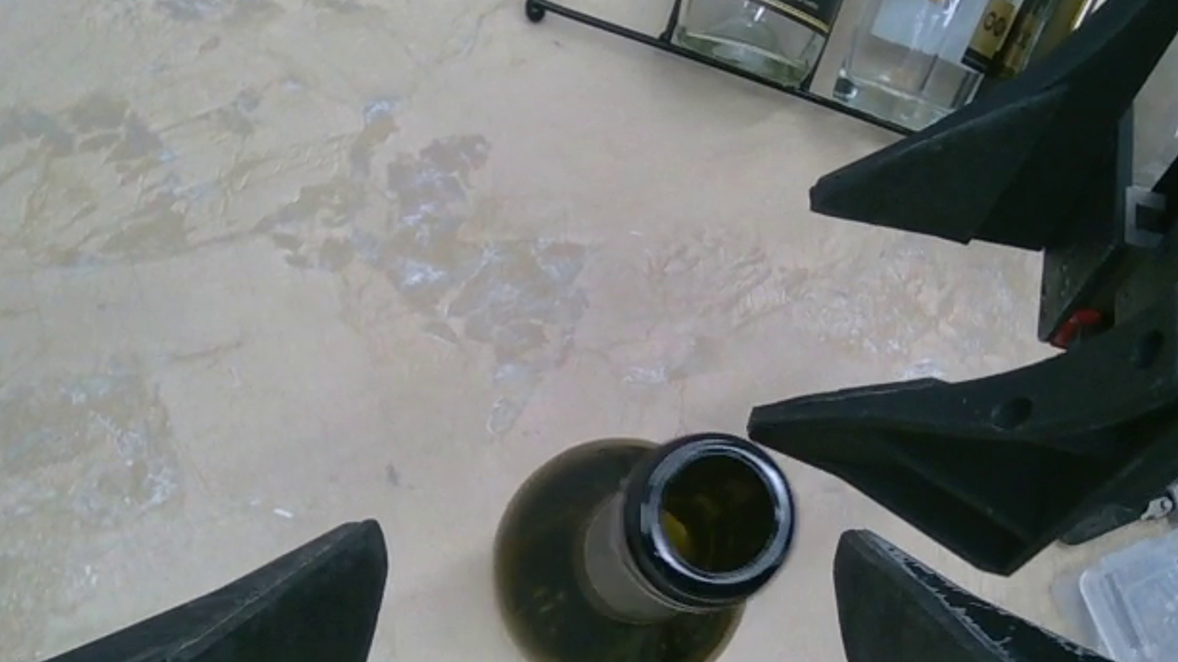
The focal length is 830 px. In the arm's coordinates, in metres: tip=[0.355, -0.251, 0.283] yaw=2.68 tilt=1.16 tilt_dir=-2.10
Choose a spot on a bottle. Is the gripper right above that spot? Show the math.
Bottle: at (647, 526)
Where the gripper would land: (608, 541)
Offset right in the picture ≈ 0.004 m
Offset up in the picture ≈ 0.000 m
Picture right, in the arm's axes = (cos(yaw), sin(yaw)) = (cos(2.68), sin(2.68)) = (-0.895, 0.445)
Picture up, in the arm's axes = (-sin(yaw), cos(yaw)) = (-0.445, -0.895)
Move = offset right × picture right + offset up × picture up = 0.004 × (-0.895, 0.445) + 0.000 × (-0.445, -0.895) = (-0.004, 0.002) m
Goal = tip + move = (0.355, -0.251) + (-0.004, 0.002) = (0.351, -0.249) m
Length of the move = √((-0.004)² + 0.002²) = 0.004 m
Lined up (within 0.02 m)? 0.004 < 0.02, so yes
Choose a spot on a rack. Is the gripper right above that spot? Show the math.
Rack: at (586, 18)
Where the gripper would land: (608, 541)
Offset right in the picture ≈ 0.009 m (measured parallel to the ground, though from here the point appears left of the landing spot)
Offset up in the picture ≈ 0.341 m
Picture right, in the arm's axes = (cos(yaw), sin(yaw)) = (cos(2.68), sin(2.68)) = (-0.895, 0.445)
Picture up, in the arm's axes = (-sin(yaw), cos(yaw)) = (-0.445, -0.895)
Move = offset right × picture right + offset up × picture up = 0.009 × (-0.895, 0.445) + 0.341 × (-0.445, -0.895) = (-0.160, -0.301) m
Goal = tip + move = (0.355, -0.251) + (-0.160, -0.301) = (0.195, -0.552) m
Length of the move = √((-0.160)² + (-0.301)²) = 0.341 m
Lined up (within 0.02 m)? 0.341 ≥ 0.02, so no
